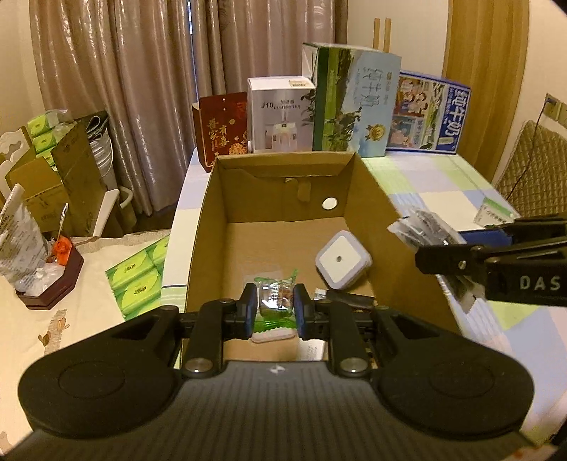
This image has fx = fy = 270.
**Question:** Identify whichever of the blue milk carton at x=429, y=114 and the open cardboard box at x=284, y=227 lies farther from the camera.
**Answer:** the blue milk carton

**Question:** Identify whichever of the surface at x=113, y=127 and the tall green milk carton at x=354, y=103 lies farther from the camera.
**Answer:** the surface at x=113, y=127

**Question:** Identify whichever of the surface at x=252, y=370 and the white humidifier box at x=280, y=114 lies farther from the camera.
**Answer:** the white humidifier box at x=280, y=114

**Question:** Identify whichever of the surface at x=124, y=167 and the surface at x=153, y=77 lies farther from the camera.
**Answer:** the surface at x=124, y=167

**Question:** Identify whichever of the surface at x=458, y=151 and the surface at x=215, y=176 lies farther from the camera.
**Answer:** the surface at x=458, y=151

**Question:** How far is the surface at x=195, y=280 from where the picture was taken?
**Answer:** about 222 mm

